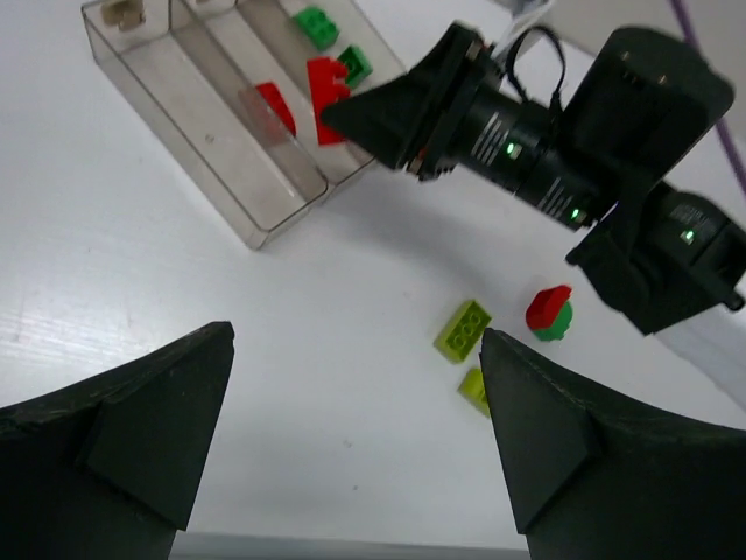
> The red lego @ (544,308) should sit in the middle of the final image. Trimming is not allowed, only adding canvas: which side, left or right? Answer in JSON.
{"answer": "right"}
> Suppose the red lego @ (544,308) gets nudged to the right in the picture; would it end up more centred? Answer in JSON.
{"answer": "no"}
